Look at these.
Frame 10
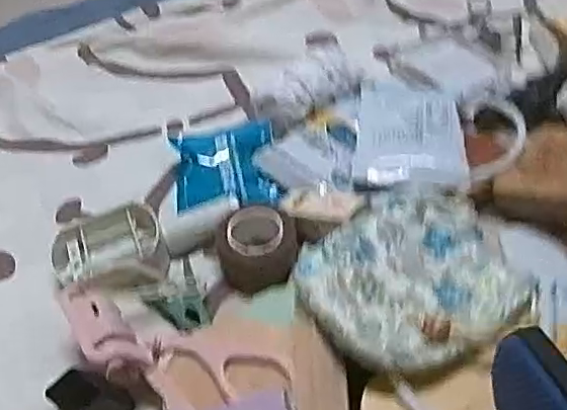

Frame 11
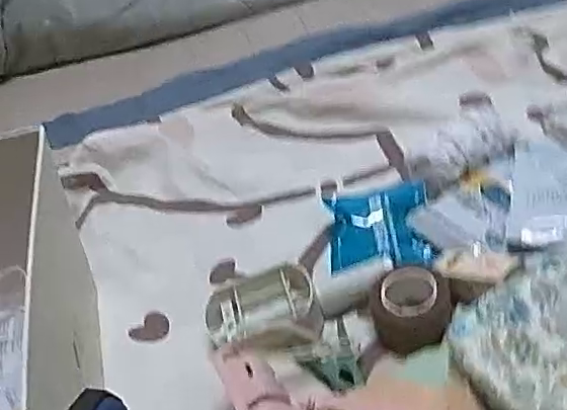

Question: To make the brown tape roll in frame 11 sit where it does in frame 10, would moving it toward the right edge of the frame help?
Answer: no

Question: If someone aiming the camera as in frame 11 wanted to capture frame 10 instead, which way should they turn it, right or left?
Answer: right

